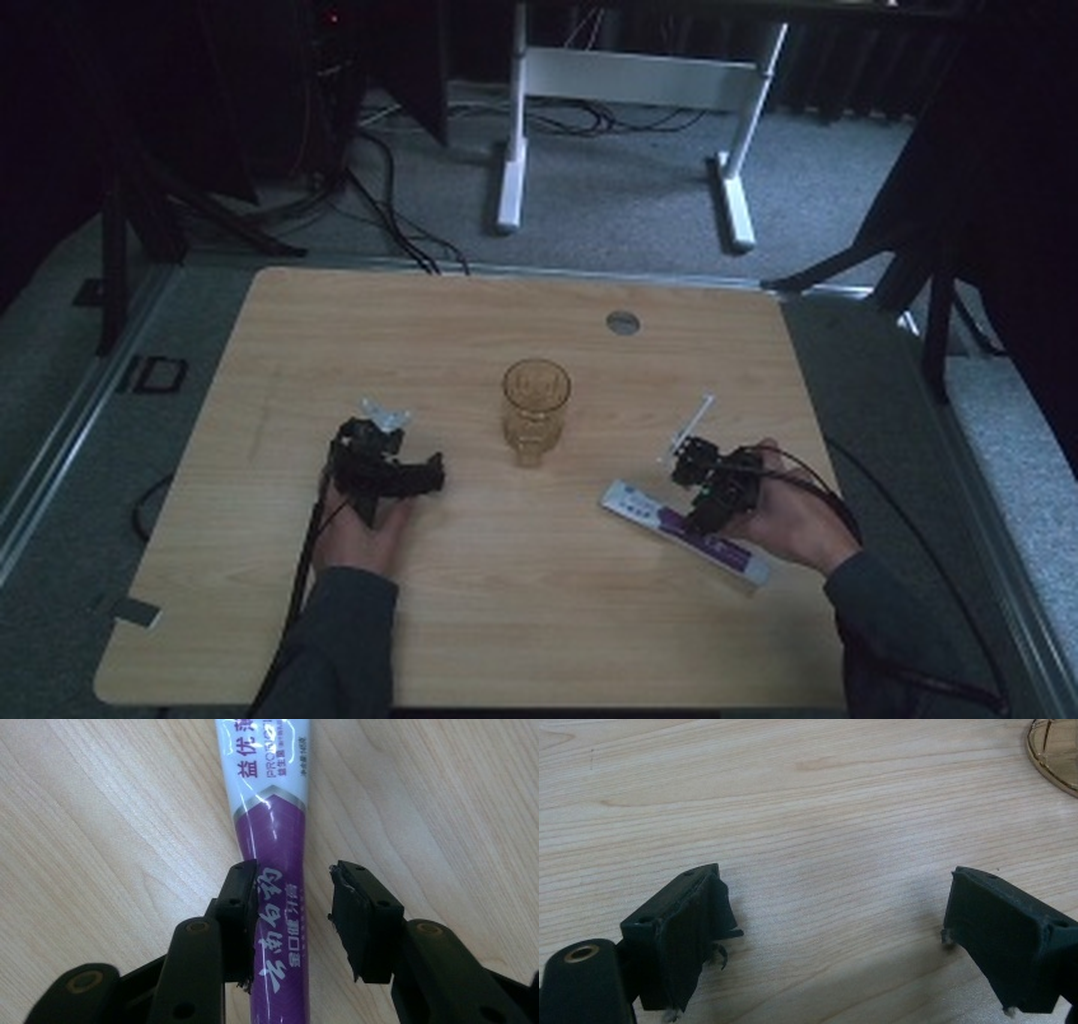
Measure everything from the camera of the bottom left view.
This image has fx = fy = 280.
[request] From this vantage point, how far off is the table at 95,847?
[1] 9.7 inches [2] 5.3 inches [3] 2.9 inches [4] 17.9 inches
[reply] [2]
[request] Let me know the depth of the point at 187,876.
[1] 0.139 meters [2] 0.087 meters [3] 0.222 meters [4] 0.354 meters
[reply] [1]
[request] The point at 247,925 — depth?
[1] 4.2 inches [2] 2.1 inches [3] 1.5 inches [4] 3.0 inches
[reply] [4]
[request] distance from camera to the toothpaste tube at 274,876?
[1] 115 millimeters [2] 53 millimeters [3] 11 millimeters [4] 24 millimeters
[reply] [1]
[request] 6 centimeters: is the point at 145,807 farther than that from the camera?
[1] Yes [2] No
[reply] [1]
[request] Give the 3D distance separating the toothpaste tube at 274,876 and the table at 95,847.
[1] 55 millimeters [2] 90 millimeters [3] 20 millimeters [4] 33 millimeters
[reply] [2]
